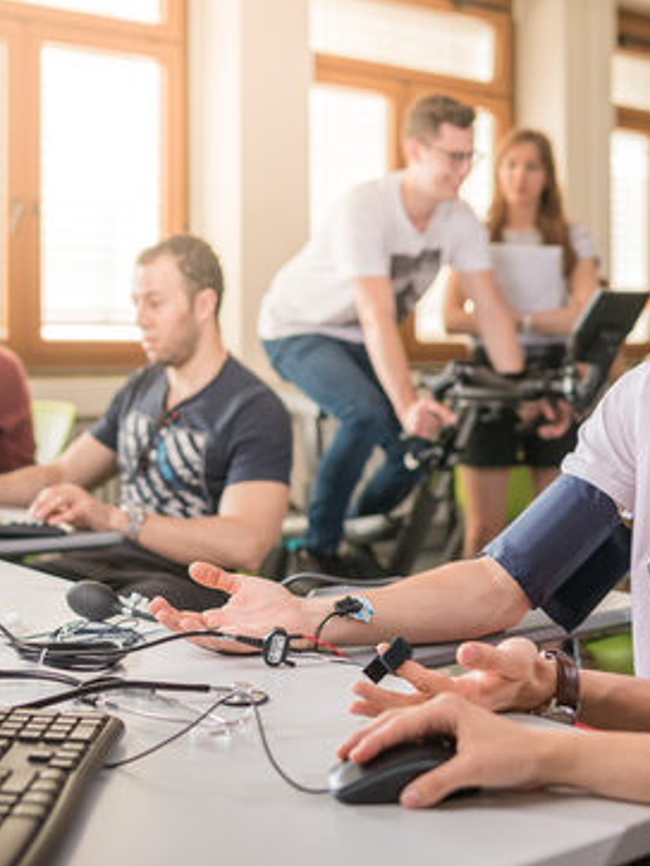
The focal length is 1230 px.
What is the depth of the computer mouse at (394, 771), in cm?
87.1
